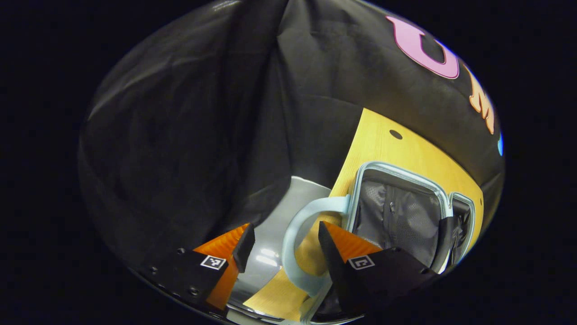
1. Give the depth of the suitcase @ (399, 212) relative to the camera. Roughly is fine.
about 0.16 m
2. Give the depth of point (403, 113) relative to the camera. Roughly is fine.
about 0.40 m
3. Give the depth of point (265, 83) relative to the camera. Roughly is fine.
about 0.42 m
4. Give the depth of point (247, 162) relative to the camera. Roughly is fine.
about 0.56 m
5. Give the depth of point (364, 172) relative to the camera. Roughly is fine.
about 0.19 m
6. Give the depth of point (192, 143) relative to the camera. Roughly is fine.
about 0.30 m
